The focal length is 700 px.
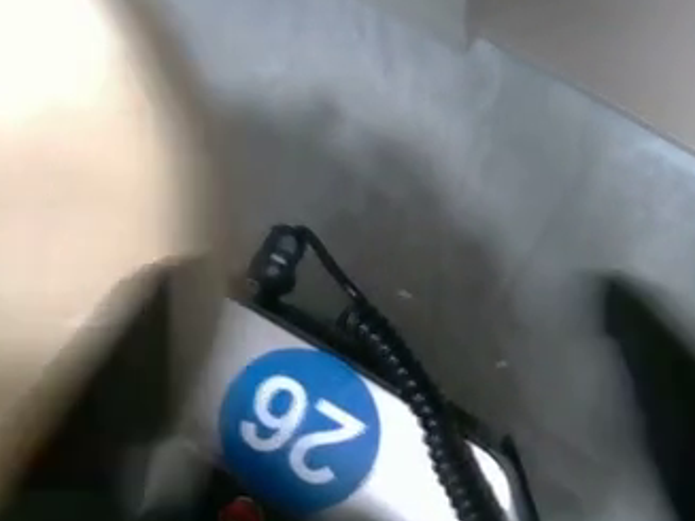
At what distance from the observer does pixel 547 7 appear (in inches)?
19.82

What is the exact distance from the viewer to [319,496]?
1.351ft

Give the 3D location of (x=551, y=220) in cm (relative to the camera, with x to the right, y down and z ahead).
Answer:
(17.8, -3.5, 61.5)

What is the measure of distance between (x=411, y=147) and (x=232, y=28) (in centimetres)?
20.0

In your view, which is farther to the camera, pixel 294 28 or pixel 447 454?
pixel 294 28

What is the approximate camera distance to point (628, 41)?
490mm

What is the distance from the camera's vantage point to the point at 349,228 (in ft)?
2.116

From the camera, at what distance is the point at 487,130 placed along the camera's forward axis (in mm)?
622

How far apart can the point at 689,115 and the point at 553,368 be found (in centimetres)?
24.2

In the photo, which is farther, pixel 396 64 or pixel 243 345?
pixel 396 64

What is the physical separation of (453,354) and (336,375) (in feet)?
0.812

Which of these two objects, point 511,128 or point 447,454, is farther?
point 511,128

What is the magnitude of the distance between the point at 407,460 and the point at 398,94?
352 mm

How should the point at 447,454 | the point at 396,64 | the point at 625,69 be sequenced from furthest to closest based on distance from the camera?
the point at 396,64, the point at 625,69, the point at 447,454

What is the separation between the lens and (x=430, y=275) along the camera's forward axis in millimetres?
634

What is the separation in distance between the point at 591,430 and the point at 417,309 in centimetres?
18.8

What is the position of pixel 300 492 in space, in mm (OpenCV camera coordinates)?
(-28, 140, 414)

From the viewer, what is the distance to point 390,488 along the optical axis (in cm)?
40.4

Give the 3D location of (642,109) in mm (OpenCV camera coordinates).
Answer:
(204, -104, 490)

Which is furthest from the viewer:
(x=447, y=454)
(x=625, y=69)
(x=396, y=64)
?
(x=396, y=64)

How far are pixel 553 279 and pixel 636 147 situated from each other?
13.1cm

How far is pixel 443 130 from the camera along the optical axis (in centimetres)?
62.8

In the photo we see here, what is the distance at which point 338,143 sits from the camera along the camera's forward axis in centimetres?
64.5
